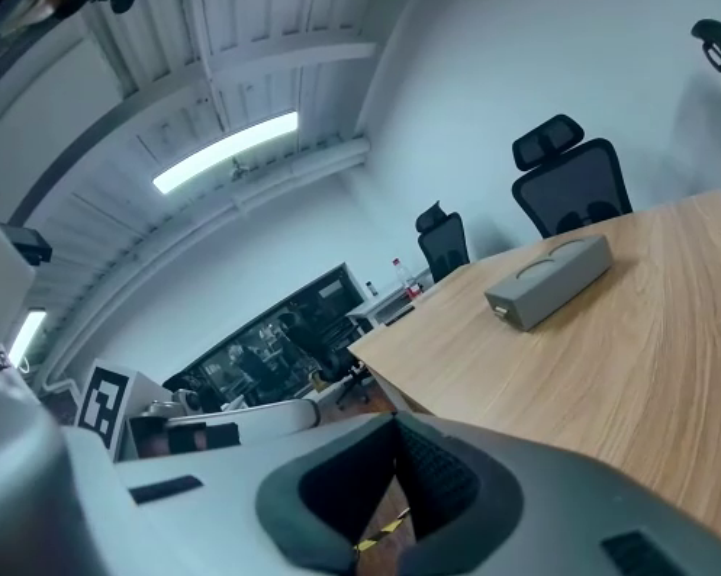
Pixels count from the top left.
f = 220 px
### For this image, is the spot at pixel 314,180 less than 4 ft away from the camera?
no

### If I'm looking through this camera, how far away is the spot at pixel 354,296?
10.1 ft

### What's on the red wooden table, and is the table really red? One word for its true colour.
Tan

### Report the depth value at the box @ 550,279.
0.9 ft

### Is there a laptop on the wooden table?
No, there's no laptop on it.

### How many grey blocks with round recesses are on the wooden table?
There is one grey block with round recesses on the table.

### Is the spot at pixel 324,198 more than 13 ft from where the picture was taken?
no

